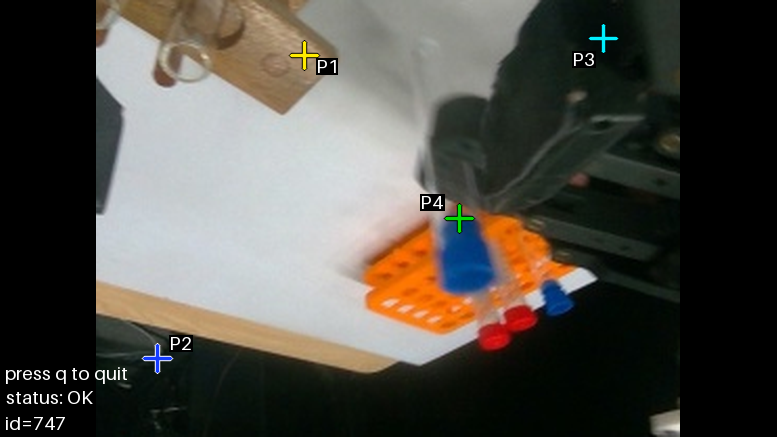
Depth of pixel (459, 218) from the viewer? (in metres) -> 0.134 metres
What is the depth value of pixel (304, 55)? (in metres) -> 0.169 metres
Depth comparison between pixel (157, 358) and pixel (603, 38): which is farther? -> pixel (157, 358)
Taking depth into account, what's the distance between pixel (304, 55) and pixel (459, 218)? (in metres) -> 0.088 metres
